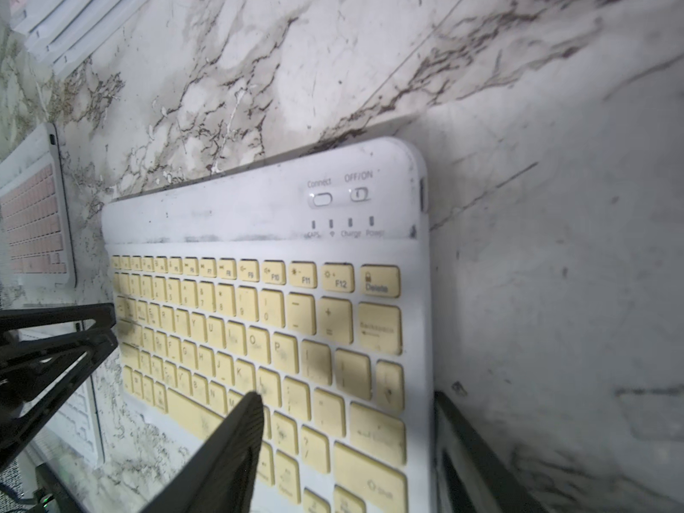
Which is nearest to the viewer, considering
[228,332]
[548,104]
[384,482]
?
[548,104]

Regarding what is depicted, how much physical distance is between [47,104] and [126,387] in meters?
0.27

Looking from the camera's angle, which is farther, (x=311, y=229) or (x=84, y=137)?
(x=84, y=137)

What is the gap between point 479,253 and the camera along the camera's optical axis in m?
0.08

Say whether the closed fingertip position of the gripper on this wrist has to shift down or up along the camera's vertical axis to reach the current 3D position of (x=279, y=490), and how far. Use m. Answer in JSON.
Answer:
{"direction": "down", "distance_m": 0.043}

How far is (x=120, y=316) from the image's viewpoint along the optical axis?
0.21m

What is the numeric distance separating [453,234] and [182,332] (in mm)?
151

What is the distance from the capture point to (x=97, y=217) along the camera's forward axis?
0.24m

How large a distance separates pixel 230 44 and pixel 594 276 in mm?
163

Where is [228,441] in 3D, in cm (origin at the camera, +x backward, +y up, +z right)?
(-7.3, -4.3, -2.8)

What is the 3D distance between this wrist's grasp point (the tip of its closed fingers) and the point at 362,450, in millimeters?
13

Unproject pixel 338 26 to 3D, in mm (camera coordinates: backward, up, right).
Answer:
(-102, 77, -1)

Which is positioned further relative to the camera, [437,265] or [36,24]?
[36,24]

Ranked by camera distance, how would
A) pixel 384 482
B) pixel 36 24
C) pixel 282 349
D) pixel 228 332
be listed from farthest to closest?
pixel 36 24 → pixel 228 332 → pixel 282 349 → pixel 384 482

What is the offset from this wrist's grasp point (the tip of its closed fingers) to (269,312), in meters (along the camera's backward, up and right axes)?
(-0.021, 0.027, -0.031)

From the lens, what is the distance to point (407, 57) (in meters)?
0.09

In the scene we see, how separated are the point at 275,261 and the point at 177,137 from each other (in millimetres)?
107

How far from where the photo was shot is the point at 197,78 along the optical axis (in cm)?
14.9

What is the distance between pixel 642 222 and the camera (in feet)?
0.21

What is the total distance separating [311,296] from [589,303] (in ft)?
0.26

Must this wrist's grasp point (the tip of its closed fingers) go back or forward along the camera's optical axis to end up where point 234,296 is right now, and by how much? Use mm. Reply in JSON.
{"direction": "forward", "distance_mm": 35}

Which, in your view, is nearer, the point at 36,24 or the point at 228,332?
the point at 228,332

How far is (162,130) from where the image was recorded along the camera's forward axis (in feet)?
0.57

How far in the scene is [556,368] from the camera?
0.08 meters

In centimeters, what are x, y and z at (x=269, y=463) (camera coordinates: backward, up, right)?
(-12.5, -8.3, -3.1)

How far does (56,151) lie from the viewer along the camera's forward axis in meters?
0.28

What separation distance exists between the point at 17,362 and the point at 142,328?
6.5cm
